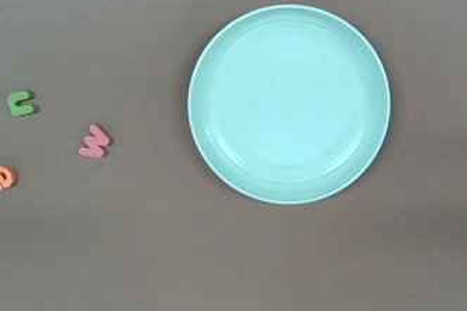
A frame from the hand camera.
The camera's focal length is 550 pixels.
[request] The round pale mint-green shallow plate — how wide is it in reality? Give it in inches. Tell me briefly.
[reply] About 8in, judging by the image.
[request] depth from camera for the round pale mint-green shallow plate
Give it in inches. Tell me briefly.
[reply] The round pale mint-green shallow plate sits about 22in away.
